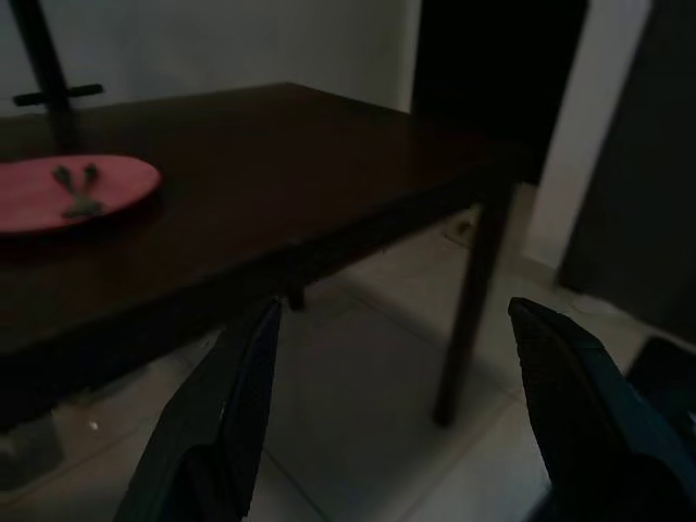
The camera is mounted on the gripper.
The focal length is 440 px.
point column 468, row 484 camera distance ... 0.856 meters
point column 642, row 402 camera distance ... 0.077 meters
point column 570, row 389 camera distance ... 0.081 meters
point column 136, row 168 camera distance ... 0.508 meters
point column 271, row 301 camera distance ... 0.108 meters
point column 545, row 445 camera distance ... 0.089 meters
